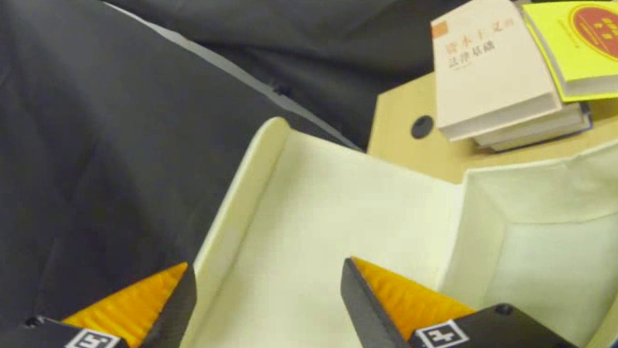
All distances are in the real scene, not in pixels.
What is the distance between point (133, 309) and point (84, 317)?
0.02 metres

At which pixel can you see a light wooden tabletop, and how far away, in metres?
(401, 117), 0.632 metres

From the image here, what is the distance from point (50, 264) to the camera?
60.3 cm

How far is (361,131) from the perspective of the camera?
3.091 ft

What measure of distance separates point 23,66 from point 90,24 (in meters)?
0.30

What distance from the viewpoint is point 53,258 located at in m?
0.62

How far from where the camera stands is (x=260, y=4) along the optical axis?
0.58 m

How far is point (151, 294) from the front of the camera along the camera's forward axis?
10.3cm

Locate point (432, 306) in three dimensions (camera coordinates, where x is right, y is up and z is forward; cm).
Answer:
(5.1, -6.1, 9.9)

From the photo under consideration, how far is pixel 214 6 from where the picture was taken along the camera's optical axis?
1.999ft

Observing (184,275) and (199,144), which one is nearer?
(184,275)

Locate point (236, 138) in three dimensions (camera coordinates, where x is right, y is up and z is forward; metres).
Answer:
(-0.203, 0.113, 0.822)

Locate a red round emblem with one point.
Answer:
(606, 45)

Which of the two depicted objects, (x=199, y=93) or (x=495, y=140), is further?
(x=199, y=93)

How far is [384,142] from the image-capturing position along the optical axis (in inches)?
25.02

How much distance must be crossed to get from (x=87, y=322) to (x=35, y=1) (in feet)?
3.64

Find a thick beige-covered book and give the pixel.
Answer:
[490,63]

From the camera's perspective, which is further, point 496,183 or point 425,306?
point 496,183

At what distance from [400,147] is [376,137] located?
0.09m

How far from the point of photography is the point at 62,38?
55.7 centimetres
